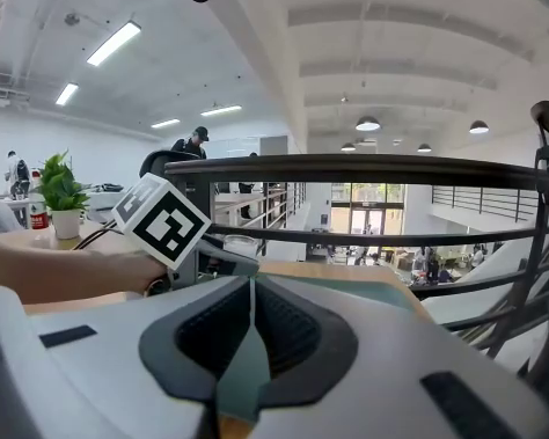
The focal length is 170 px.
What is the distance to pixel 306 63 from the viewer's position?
2454mm

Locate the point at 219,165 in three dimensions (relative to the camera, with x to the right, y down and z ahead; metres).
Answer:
(-0.174, -0.172, 0.519)

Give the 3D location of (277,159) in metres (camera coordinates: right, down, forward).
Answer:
(0.011, -0.168, 0.471)

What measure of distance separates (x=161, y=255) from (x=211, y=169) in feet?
1.408

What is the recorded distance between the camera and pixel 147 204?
0.141m

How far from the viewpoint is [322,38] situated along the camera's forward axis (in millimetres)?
1859

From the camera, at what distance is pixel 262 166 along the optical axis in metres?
0.485

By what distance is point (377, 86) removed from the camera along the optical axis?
2.814 metres

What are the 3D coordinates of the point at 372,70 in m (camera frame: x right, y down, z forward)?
(1.930, -2.644, 2.380)

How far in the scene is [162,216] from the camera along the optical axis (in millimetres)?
151

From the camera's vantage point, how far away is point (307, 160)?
45.1 centimetres

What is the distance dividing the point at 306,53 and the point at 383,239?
332.7 centimetres

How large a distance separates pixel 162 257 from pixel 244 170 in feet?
1.311

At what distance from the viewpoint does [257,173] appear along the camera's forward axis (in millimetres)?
503

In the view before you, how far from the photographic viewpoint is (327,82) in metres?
2.907
